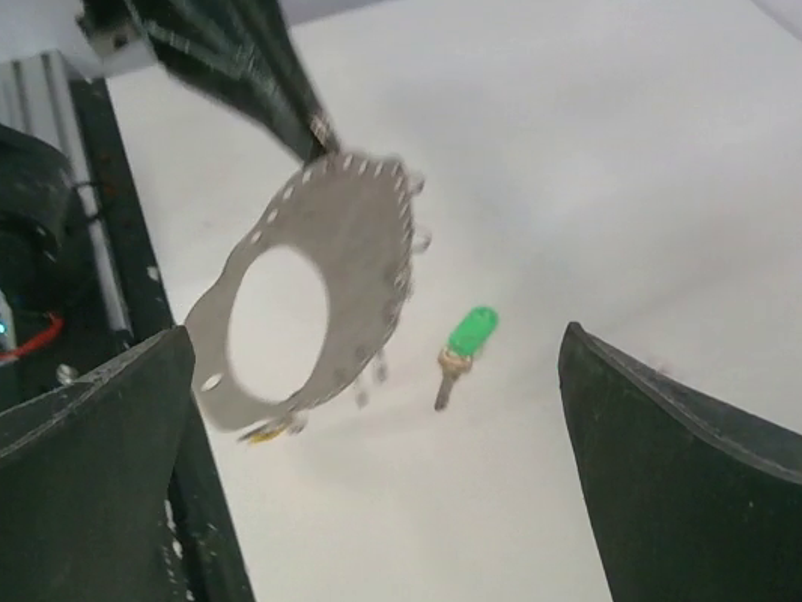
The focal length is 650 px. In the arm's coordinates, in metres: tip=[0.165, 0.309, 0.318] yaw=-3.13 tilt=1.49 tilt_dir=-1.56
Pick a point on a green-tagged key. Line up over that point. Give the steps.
Green-tagged key: pixel (479, 324)
Spot straight below the gripper: (390, 577)
Offset right in the image ~ 0.072 m
Offset up in the image ~ 0.179 m
Image right, in the arm's axes = (cos(yaw), sin(yaw)) = (cos(-3.13), sin(-3.13)) = (-1.000, -0.012)
Image up, in the arm's axes = (-sin(yaw), cos(yaw)) = (0.012, -1.000)
Move = offset right * image right + offset up * image up = 0.072 * (-1.000, -0.012) + 0.179 * (0.012, -1.000) = (-0.070, -0.180) m
Goal = tip + move = (0.165, 0.309) + (-0.070, -0.180) = (0.095, 0.129) m
Length of the move = sqrt((-0.070)**2 + (-0.180)**2) = 0.193 m
Already lined up (within 0.02 m)? 0.193 >= 0.02, so no
